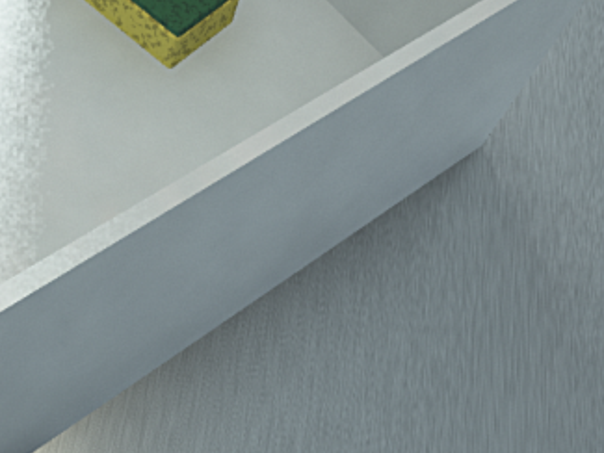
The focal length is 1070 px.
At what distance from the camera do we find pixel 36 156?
1.868 feet

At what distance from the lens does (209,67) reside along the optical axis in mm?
635

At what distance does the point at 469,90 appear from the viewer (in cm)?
54.1

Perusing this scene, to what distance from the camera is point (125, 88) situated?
610 mm

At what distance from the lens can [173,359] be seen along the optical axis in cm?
53.1

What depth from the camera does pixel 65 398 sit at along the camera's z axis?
457mm

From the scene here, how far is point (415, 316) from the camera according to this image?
58.5cm

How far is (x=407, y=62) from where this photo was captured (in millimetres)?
443

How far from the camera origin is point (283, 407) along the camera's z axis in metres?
0.534
